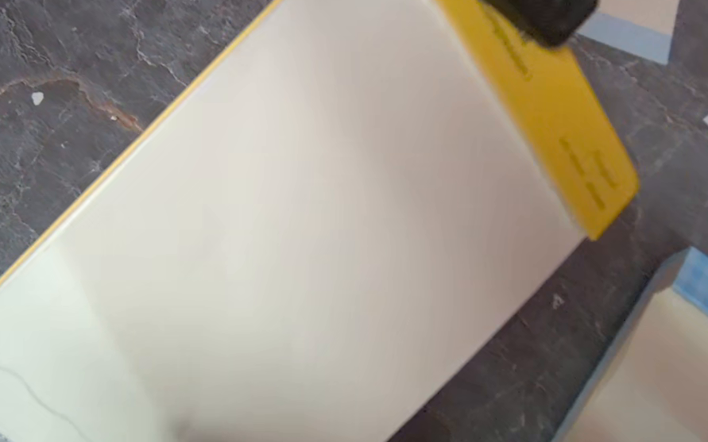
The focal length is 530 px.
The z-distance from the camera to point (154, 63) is 24.3 cm.
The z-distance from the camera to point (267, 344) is 11.7 cm.
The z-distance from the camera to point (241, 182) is 10.7 cm.
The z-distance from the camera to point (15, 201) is 21.4 cm.
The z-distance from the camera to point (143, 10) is 25.1 cm.
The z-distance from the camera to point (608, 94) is 27.1 cm.
